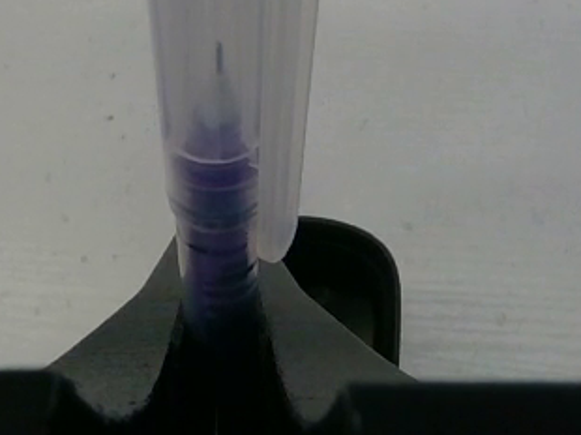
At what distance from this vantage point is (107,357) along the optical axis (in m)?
0.087

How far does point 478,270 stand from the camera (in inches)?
11.44

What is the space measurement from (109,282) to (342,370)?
23.5cm

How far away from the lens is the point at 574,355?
28.1cm

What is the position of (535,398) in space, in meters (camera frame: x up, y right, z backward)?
(-0.008, 0.011, -0.036)

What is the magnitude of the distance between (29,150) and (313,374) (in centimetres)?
27.1

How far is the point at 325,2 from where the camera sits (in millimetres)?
321

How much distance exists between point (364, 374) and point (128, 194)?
242mm

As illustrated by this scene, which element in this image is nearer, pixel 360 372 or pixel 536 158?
pixel 360 372

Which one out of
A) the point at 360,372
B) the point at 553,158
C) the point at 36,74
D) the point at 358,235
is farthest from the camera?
the point at 36,74

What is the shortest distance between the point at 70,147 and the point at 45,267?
0.054 m

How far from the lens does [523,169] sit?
0.297 m

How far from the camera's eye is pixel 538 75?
304mm

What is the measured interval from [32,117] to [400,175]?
6.49 inches

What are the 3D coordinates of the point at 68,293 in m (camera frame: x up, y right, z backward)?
(-0.032, -0.093, -0.305)

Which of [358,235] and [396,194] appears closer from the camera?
[358,235]

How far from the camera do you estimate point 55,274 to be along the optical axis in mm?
308

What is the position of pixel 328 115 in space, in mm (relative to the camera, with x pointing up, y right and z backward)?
(43, 16, -310)

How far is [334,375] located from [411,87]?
0.795 ft

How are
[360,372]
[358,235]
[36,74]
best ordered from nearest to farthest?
[360,372] < [358,235] < [36,74]

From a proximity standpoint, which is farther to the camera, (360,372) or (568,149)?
(568,149)

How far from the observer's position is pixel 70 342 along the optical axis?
30.1 centimetres

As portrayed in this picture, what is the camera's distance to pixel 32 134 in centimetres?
32.2
